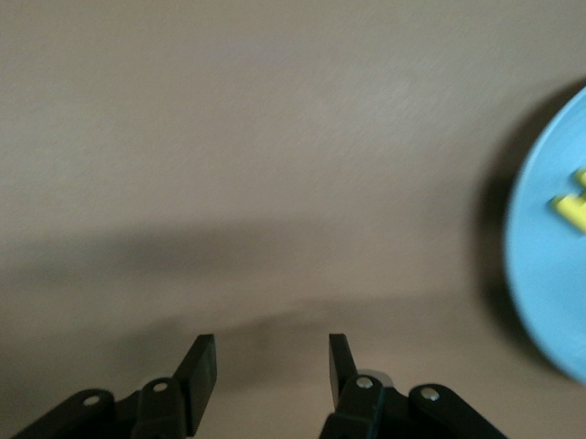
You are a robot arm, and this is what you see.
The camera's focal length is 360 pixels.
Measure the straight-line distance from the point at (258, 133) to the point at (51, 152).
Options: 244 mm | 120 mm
120 mm
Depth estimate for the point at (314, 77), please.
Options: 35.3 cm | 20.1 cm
20.1 cm
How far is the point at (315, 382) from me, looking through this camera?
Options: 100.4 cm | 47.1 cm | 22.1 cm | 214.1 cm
22.1 cm
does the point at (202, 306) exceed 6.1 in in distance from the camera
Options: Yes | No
Yes
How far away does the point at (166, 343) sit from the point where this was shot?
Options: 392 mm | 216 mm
216 mm
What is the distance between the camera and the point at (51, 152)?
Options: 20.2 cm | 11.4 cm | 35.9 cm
20.2 cm
